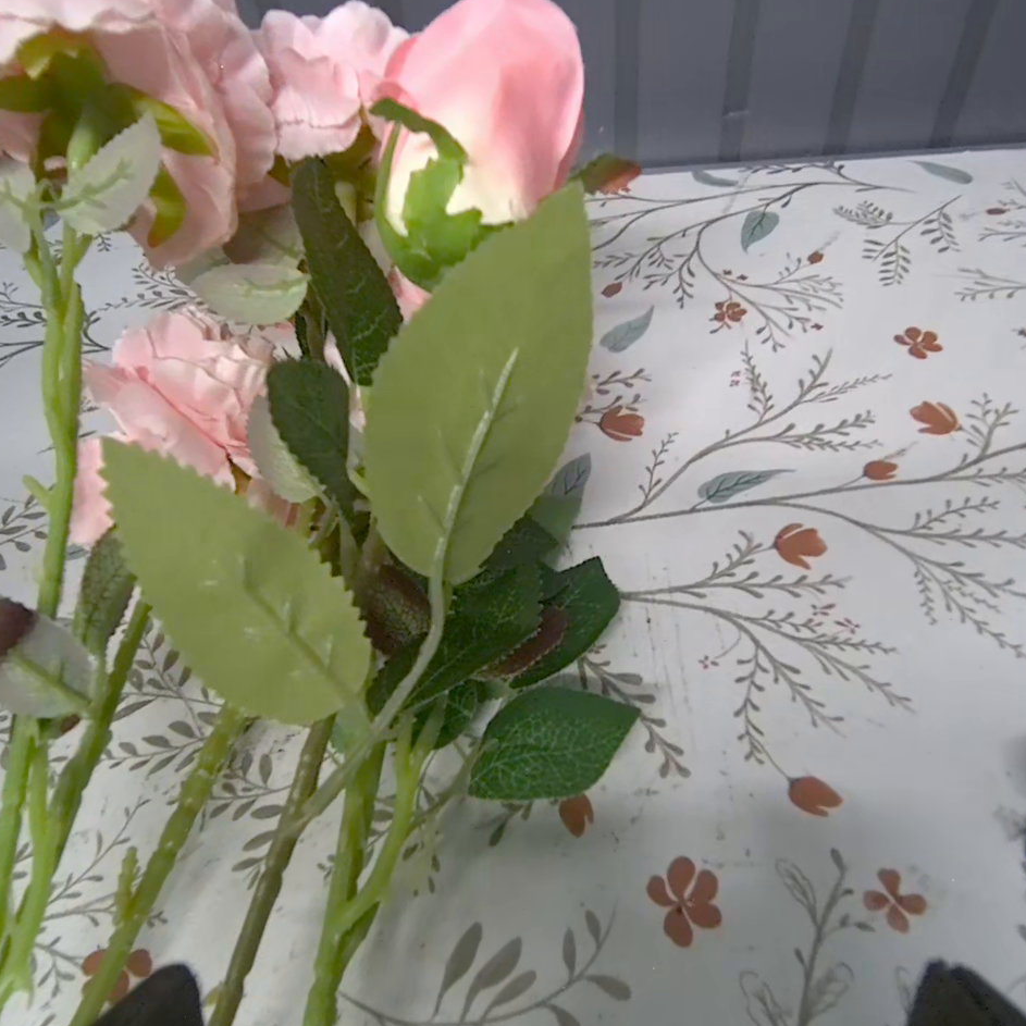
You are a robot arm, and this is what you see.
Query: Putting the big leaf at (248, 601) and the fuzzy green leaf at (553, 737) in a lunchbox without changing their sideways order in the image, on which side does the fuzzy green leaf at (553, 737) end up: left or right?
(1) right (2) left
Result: (1)
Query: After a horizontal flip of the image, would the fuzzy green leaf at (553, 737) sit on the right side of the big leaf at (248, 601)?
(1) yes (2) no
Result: (2)
